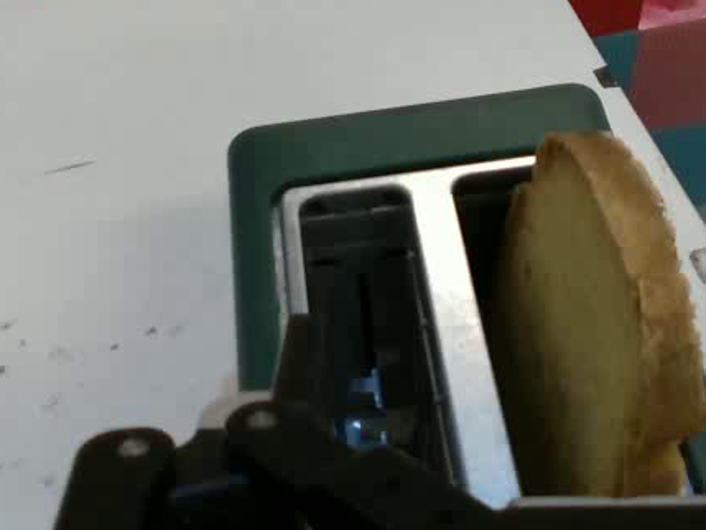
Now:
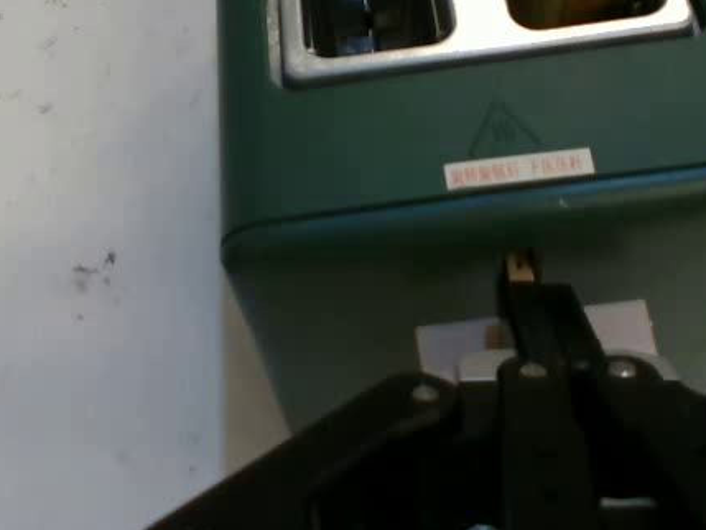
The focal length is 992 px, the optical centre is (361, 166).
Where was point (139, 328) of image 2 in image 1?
out of view
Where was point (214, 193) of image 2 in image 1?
out of view
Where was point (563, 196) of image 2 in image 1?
out of view
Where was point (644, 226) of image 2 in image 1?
out of view
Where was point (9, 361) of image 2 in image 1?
out of view
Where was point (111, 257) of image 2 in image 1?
out of view
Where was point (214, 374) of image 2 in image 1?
out of view
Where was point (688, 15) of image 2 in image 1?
out of view
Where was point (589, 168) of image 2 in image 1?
out of view
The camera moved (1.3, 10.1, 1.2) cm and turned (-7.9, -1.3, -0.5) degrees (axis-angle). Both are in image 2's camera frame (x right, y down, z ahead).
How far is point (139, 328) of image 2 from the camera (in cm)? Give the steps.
Same point in image 1: out of view, so can't triangulate
Estimated depth ~ 38.2 cm
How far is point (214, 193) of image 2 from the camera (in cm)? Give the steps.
Same point in image 1: out of view, so can't triangulate
Estimated depth ~ 41.3 cm
